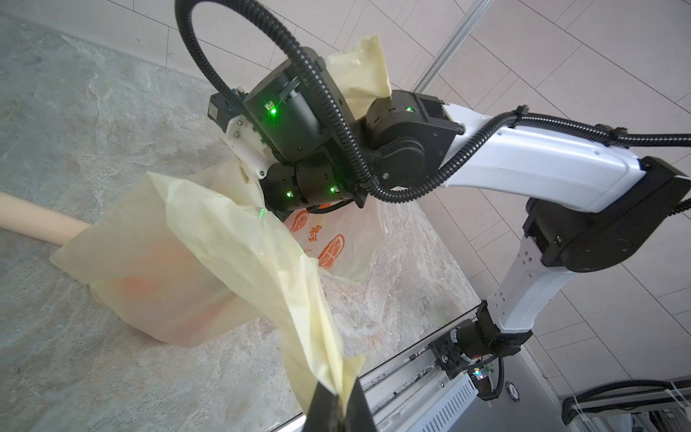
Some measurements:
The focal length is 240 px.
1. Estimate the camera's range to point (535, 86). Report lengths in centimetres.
about 72.3 centimetres
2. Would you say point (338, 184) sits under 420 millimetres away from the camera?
yes
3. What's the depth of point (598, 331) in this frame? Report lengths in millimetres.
about 630 millimetres
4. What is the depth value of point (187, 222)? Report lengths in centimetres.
about 10.3 centimetres
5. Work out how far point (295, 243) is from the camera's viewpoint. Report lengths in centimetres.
about 10.4 centimetres
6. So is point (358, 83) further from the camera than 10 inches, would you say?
no
